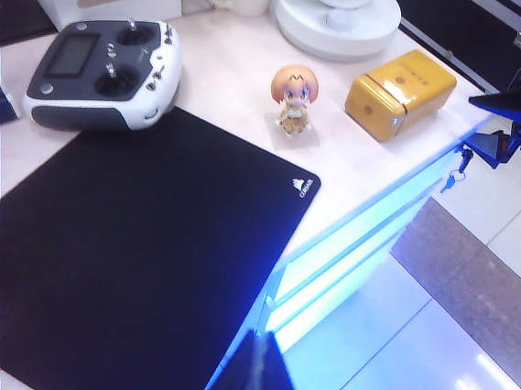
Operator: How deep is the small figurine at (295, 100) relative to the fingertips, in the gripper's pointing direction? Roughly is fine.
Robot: 40 centimetres
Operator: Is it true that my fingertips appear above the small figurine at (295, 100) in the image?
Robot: no
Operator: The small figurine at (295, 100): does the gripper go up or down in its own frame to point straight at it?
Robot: down
